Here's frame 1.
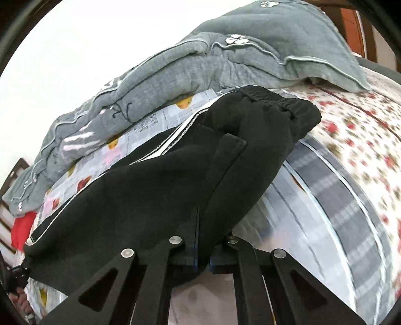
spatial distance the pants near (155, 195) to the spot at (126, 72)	41.6 centimetres.
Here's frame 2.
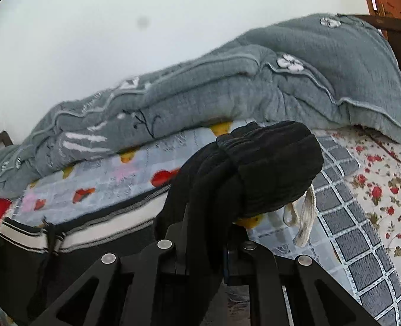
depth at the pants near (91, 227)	24.9 centimetres.
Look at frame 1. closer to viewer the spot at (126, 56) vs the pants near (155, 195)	The pants near (155, 195).
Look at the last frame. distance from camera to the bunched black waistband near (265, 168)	8.1 centimetres.
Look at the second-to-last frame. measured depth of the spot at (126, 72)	34.3 centimetres.
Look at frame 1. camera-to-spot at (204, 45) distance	29.4 centimetres.
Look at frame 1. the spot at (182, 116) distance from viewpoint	35.5 centimetres.
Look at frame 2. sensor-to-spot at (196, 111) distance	38.7 centimetres.
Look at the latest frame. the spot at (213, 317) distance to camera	12.1 centimetres.
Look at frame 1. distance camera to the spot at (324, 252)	8.1 centimetres.
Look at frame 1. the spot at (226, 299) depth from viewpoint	8.8 centimetres.
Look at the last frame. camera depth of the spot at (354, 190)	19.0 centimetres.
